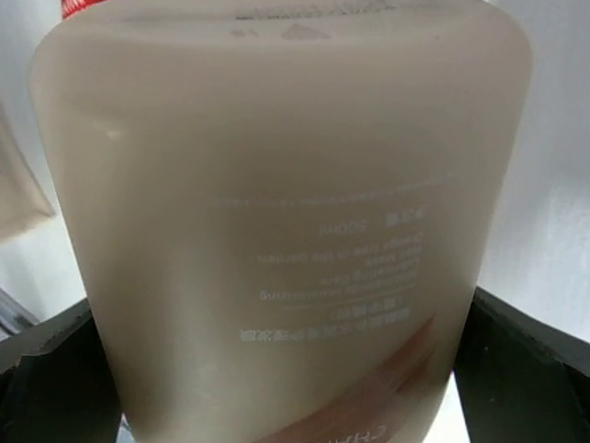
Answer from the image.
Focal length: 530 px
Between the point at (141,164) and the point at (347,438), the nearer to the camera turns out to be the point at (141,164).
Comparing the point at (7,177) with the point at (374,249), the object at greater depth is the point at (7,177).
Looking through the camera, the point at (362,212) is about 72 millimetres away.
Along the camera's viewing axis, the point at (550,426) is 86 millimetres out.
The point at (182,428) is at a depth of 100 millimetres.
